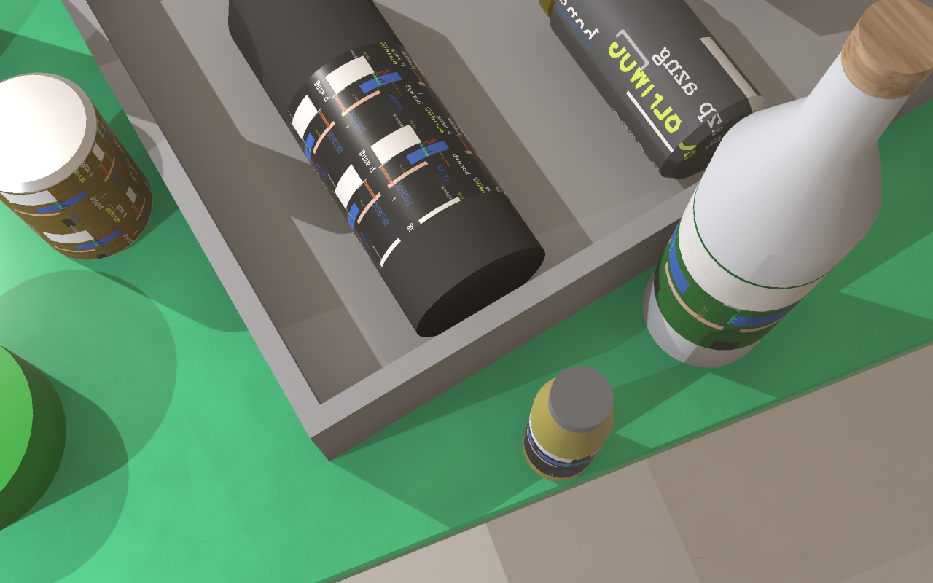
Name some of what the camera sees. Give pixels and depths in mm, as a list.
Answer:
- can (68, 169): 531 mm

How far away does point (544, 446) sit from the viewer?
505 millimetres

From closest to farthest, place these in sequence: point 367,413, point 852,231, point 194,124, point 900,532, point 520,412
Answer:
point 852,231, point 367,413, point 520,412, point 194,124, point 900,532

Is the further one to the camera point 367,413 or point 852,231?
point 367,413

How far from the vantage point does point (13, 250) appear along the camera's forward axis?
63.2 cm

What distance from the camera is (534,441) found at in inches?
20.52

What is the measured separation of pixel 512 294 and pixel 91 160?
0.24 metres

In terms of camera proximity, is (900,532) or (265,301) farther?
(900,532)

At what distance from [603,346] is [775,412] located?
93.7 cm

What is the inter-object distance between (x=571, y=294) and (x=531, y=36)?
0.21 m

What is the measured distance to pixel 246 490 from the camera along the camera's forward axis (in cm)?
58.2

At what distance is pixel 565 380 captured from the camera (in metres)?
0.47

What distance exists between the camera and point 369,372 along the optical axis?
23.69 inches

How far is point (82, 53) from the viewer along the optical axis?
2.226ft

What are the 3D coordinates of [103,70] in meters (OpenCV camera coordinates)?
(-0.216, -0.132, 0.588)

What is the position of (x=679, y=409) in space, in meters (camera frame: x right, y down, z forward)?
(0.129, 0.071, 0.597)

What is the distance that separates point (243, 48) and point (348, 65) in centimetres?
8.6

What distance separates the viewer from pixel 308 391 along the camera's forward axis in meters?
0.52
